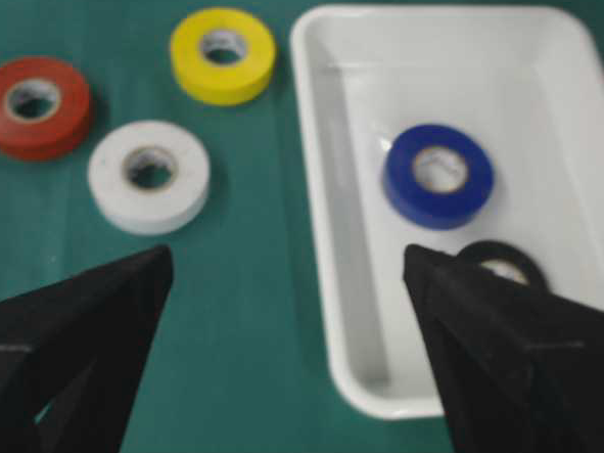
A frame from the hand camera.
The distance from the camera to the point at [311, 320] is 16.0 inches.
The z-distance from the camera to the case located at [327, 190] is 16.2 inches.
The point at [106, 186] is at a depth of 16.2 inches.
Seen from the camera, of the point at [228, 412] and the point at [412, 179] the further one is the point at [412, 179].
